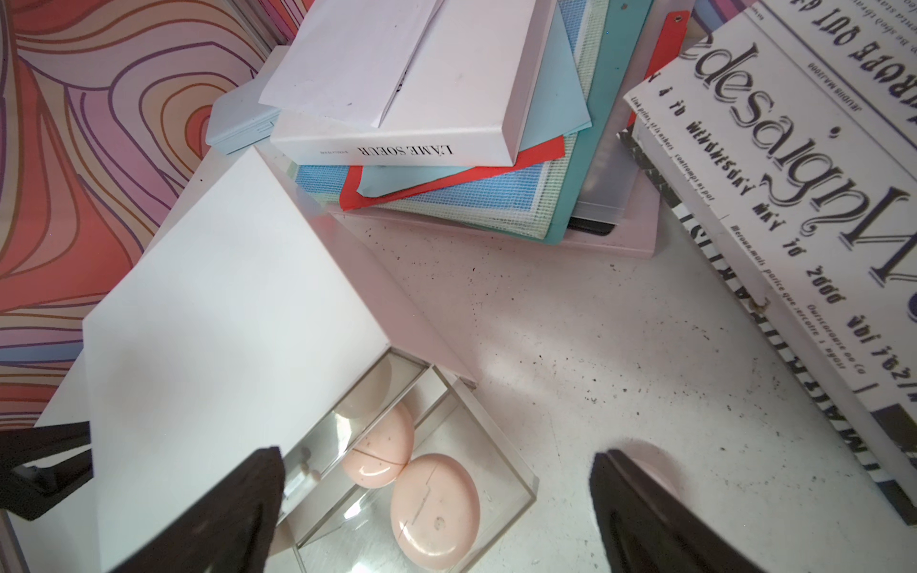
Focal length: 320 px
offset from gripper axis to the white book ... 0.039m to the left; 0.062m up
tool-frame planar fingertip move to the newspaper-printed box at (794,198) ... 0.181m to the right; 0.051m up
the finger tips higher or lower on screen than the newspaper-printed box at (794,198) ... lower
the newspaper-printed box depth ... 0.166m
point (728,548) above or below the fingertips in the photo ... below
